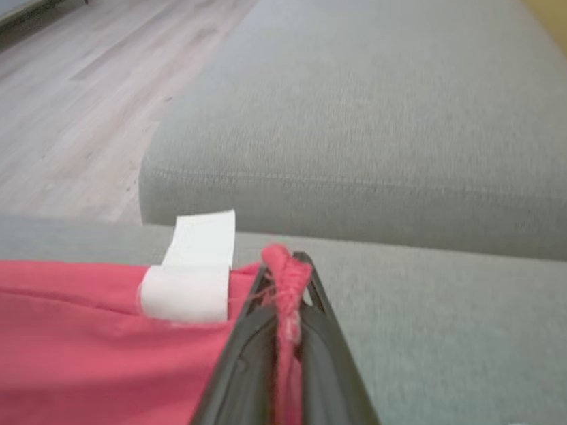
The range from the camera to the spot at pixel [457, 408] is 15.1 centimetres.
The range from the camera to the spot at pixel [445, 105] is 36.8 centimetres.
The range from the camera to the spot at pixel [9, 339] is 16.3 centimetres.
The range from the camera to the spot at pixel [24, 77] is 158.6 centimetres.
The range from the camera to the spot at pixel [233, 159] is 37.0 centimetres.
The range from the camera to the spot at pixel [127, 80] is 140.5 centimetres.
